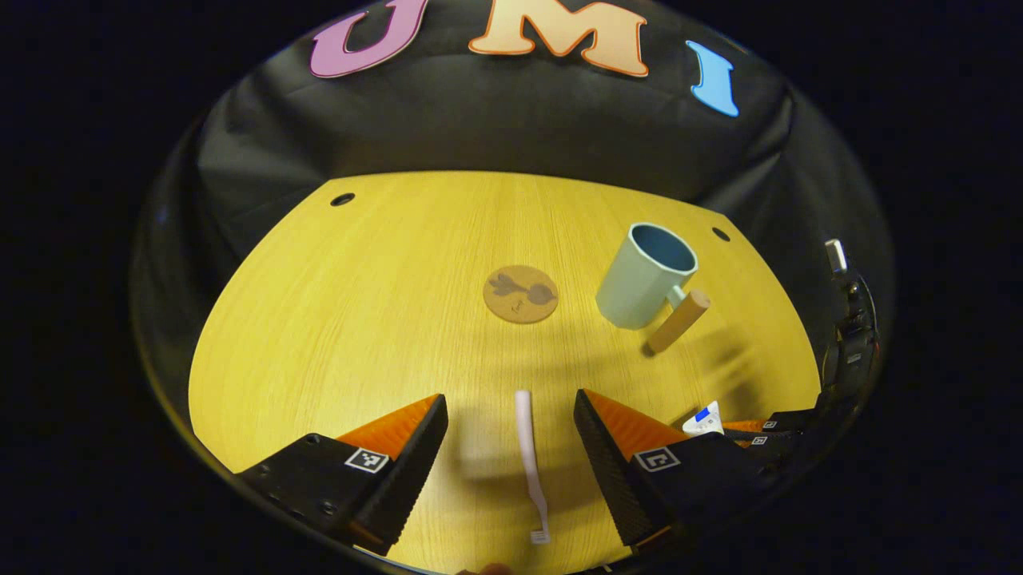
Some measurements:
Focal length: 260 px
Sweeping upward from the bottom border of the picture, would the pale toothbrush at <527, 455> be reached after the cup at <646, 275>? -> no
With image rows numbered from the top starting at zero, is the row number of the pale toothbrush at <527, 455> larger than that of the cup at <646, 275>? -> yes
